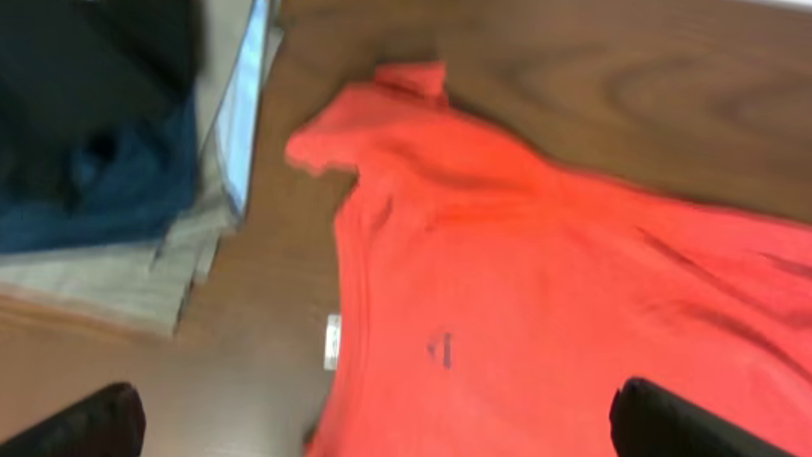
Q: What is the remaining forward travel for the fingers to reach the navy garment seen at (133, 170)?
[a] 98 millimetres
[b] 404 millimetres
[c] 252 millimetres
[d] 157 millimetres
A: [c]
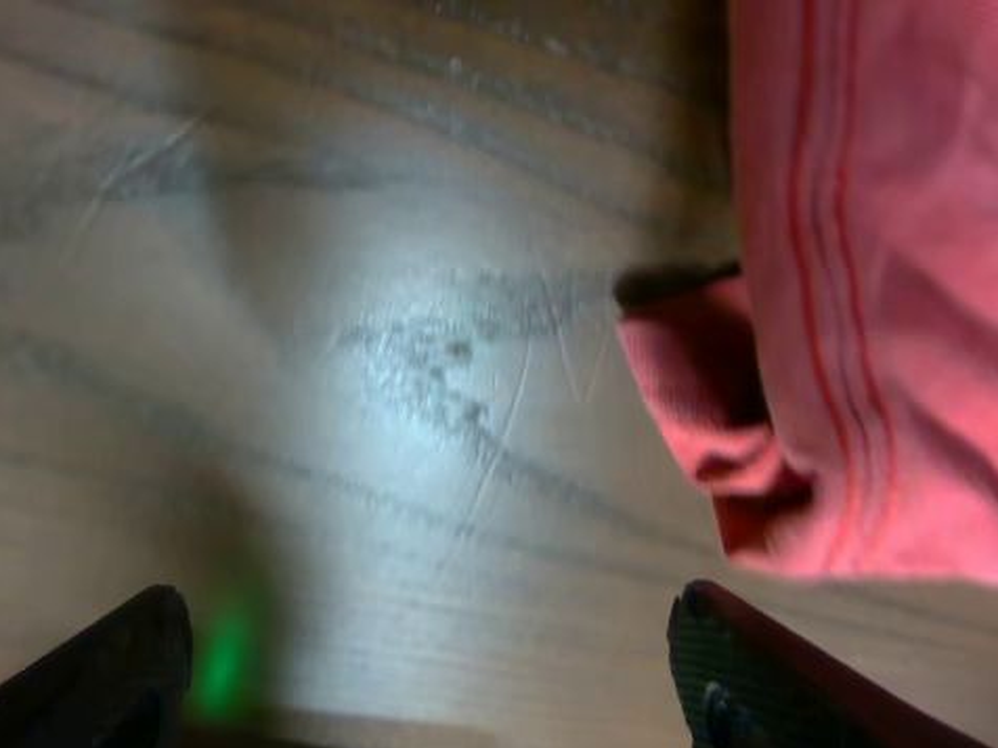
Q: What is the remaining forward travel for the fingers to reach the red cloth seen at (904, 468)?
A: 13 millimetres
